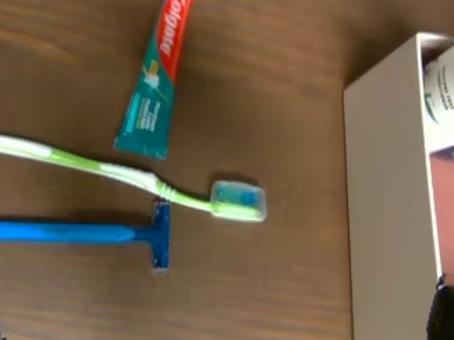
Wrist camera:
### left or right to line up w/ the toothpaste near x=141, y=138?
left

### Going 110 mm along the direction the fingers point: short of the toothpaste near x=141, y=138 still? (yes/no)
yes

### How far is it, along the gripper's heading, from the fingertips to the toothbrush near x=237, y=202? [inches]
around 7.1 in

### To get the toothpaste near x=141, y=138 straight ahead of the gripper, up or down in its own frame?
down

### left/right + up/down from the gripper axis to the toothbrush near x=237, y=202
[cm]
2.1 cm to the right and 8.7 cm down

